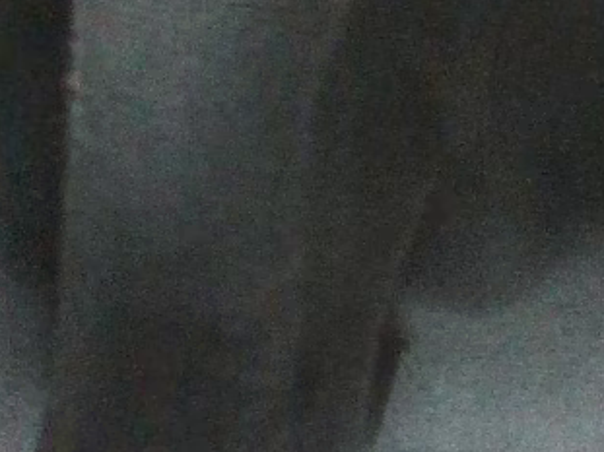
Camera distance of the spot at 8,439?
161 mm.
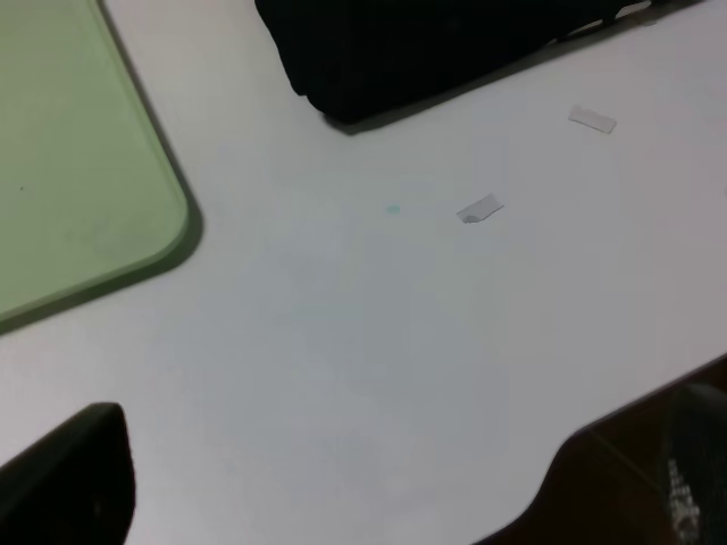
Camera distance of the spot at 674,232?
423 mm.
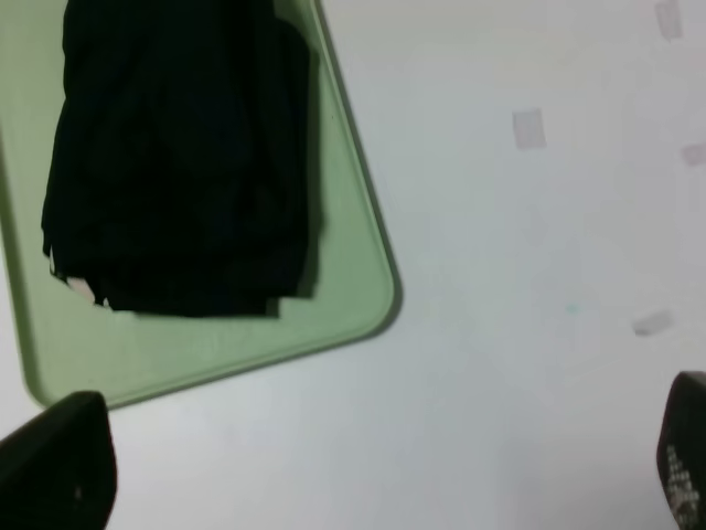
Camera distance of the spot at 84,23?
492 mm.
